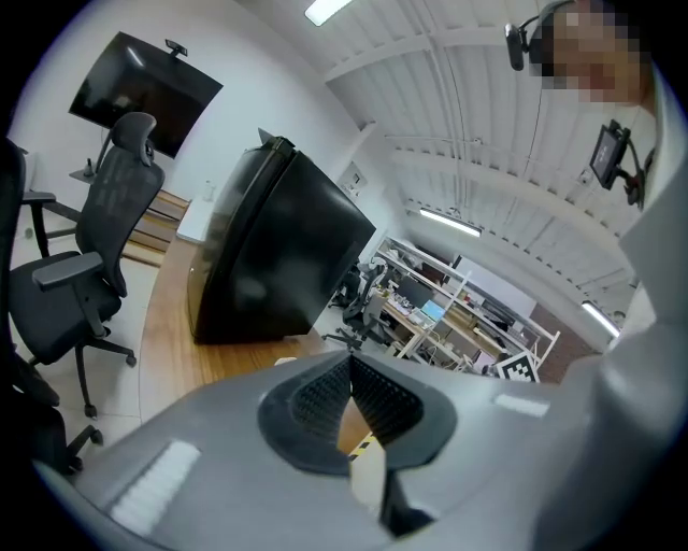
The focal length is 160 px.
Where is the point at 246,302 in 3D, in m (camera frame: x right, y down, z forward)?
(-0.231, 0.069, 0.335)

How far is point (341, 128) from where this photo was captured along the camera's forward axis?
173.8 centimetres

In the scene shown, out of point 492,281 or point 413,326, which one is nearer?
point 413,326

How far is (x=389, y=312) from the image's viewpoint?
2.188m

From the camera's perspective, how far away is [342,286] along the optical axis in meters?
2.838

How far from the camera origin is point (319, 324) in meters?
2.144

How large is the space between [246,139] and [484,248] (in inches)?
173.32

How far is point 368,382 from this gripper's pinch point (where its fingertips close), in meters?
0.026

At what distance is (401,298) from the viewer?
2697 millimetres

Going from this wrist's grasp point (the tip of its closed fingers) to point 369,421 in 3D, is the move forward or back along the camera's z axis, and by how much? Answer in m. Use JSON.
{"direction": "back", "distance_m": 0.024}

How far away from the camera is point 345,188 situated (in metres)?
2.137

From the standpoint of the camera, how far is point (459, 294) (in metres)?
2.513

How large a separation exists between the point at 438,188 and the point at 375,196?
1.170 metres

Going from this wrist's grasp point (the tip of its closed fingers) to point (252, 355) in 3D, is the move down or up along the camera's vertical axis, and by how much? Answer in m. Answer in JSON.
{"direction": "down", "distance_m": 0.170}

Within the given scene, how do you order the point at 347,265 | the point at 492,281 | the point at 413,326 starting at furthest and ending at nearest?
the point at 492,281, the point at 413,326, the point at 347,265

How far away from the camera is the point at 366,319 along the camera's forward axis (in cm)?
171.8

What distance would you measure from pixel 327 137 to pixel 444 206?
256.7 cm

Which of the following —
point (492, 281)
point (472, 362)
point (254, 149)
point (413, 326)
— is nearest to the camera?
point (254, 149)

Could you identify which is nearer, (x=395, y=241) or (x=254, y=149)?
(x=254, y=149)

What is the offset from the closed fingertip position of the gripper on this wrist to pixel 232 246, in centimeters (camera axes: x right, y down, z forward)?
(-21.5, -10.1, 14.7)

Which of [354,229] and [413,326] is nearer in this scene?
[354,229]

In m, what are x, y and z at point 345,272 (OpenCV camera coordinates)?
(-0.006, -0.001, 0.528)

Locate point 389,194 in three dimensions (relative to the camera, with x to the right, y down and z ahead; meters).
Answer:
(0.829, -1.545, 2.950)

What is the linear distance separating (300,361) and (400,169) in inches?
133.75

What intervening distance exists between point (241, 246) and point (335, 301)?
2.870m

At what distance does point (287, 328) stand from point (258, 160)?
454 millimetres

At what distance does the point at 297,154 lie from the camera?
24.2 cm
